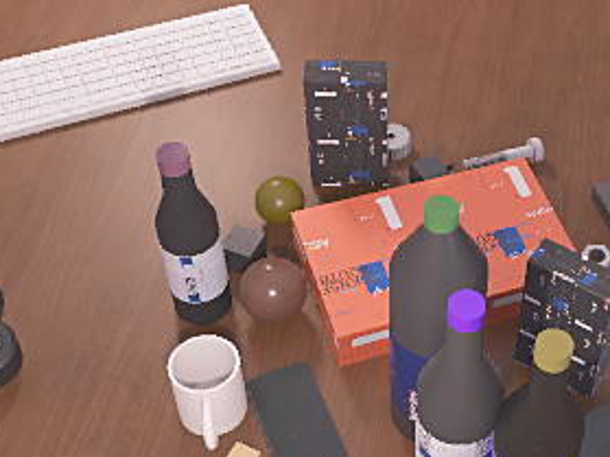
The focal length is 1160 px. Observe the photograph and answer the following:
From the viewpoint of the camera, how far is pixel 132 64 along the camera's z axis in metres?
1.545

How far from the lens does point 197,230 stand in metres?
1.183

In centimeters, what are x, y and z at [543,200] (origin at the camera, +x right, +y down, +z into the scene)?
(27.0, -3.2, 130.7)

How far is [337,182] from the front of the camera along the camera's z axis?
140.7 cm

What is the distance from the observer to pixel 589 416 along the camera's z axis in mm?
1159

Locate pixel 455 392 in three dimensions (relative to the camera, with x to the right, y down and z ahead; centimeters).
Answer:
(12.4, 13.6, 95.8)

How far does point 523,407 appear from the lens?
3.051ft

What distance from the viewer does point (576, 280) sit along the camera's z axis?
108.1cm

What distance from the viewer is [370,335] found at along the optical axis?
121.4 centimetres

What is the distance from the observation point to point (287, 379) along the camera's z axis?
1226 mm

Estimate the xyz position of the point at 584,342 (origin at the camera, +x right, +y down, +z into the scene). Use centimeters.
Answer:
(27.6, 11.4, 112.8)

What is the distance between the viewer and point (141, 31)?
1587 millimetres
